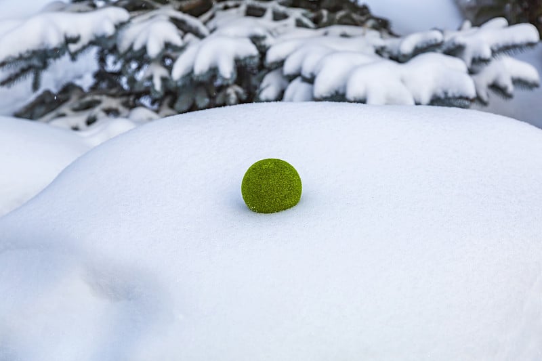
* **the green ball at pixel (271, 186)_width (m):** 0.080
